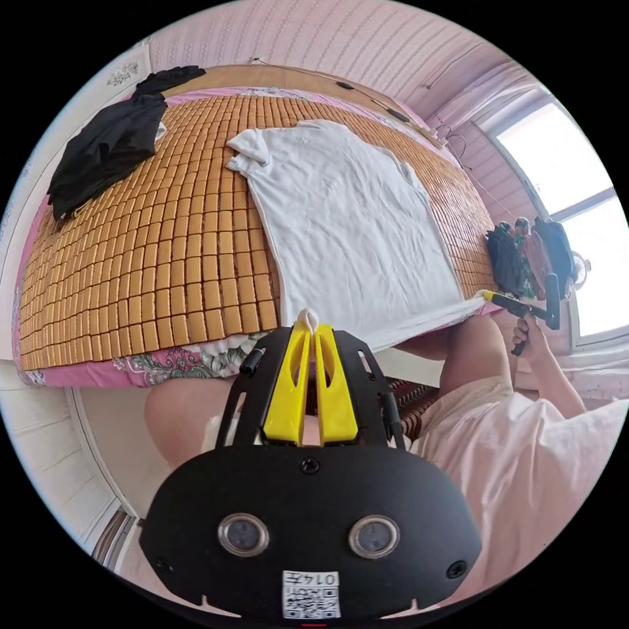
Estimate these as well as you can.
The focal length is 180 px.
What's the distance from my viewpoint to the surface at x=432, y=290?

Looks like 35.8 centimeters.

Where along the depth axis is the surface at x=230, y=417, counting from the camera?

It's 6.3 centimeters away.

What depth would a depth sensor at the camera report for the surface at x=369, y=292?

Estimated at 29.5 centimeters.

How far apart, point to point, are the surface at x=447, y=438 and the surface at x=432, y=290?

Somewhere around 29.4 centimeters.

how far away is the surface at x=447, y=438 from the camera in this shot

Roughly 21.3 centimeters.

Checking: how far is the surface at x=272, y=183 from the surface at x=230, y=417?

roughly 33.8 centimeters

